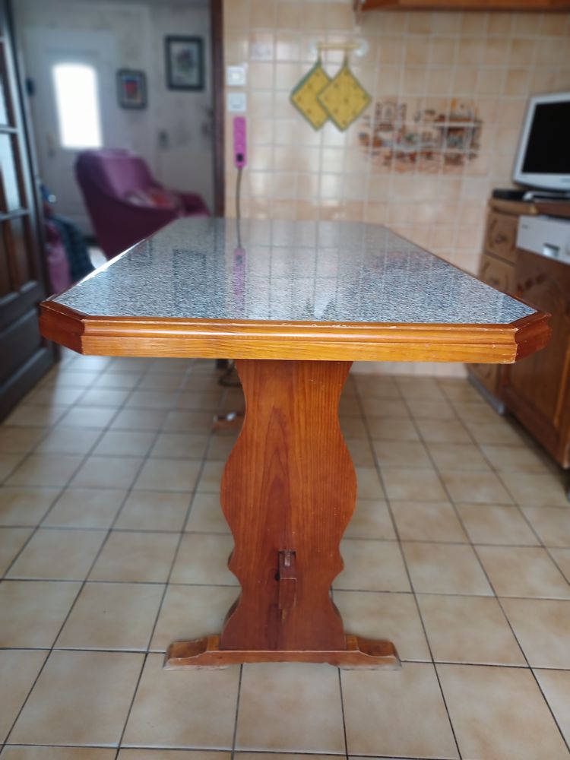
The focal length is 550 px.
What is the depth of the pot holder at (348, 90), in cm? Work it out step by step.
Edge pixels: (346, 58), (341, 131)
Real size ≈ 30.3 cm
Apparent size = √((346 − 341)² + (131 − 58)²) = 73 px
Depth = focal length × real size / apparent size = 550 × 30.3 / 73 = 228.3 cm
